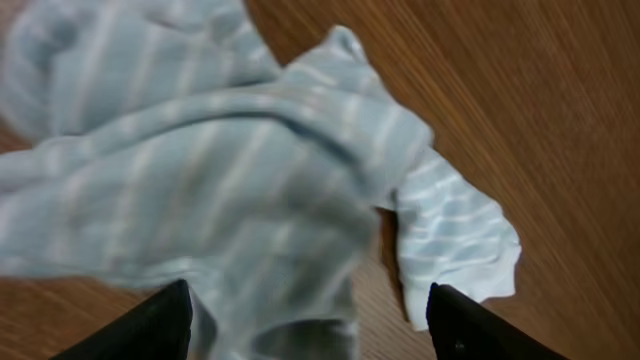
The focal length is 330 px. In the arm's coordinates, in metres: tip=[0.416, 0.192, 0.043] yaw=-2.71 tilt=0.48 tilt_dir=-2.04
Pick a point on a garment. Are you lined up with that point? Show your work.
Garment: pixel (212, 165)
Going straight down, the gripper lands at: (316, 297)
Gap right in the picture ~ -0.028 m
Gap up in the picture ~ 0.040 m
Picture right, in the arm's axes = (cos(yaw), sin(yaw)) = (cos(-2.71), sin(-2.71)) = (-0.908, -0.418)
Picture up, in the arm's axes = (-sin(yaw), cos(yaw)) = (0.418, -0.908)
Move = gap right * picture right + gap up * picture up = -0.028 * (-0.908, -0.418) + 0.040 * (0.418, -0.908) = (0.042, -0.025) m
Goal = tip + move = (0.416, 0.192) + (0.042, -0.025) = (0.458, 0.167) m
Length of the move = sqrt(0.042**2 + (-0.025)**2) = 0.049 m
Lined up (within 0.02 m)? 0.049 >= 0.02, so no
